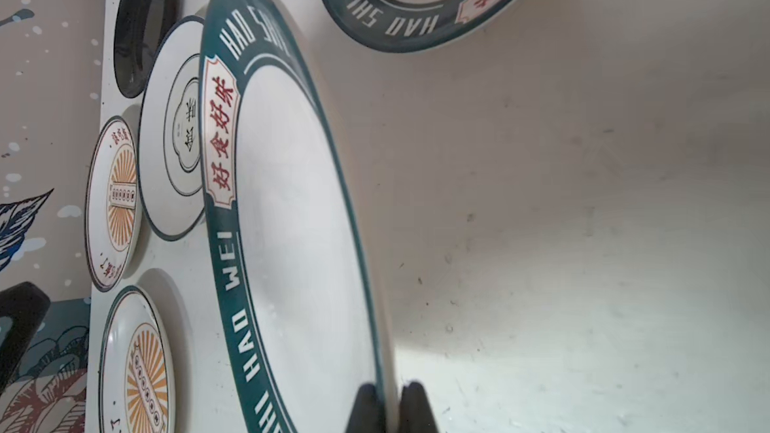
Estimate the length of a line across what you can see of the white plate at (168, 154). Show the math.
Real size ~ 17.6 cm
Edge pixels: (170, 31), (170, 240)
Size in pixels = 240 - 31 = 209 px
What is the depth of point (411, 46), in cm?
20.6
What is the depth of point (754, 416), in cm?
12.7
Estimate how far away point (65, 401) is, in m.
0.583
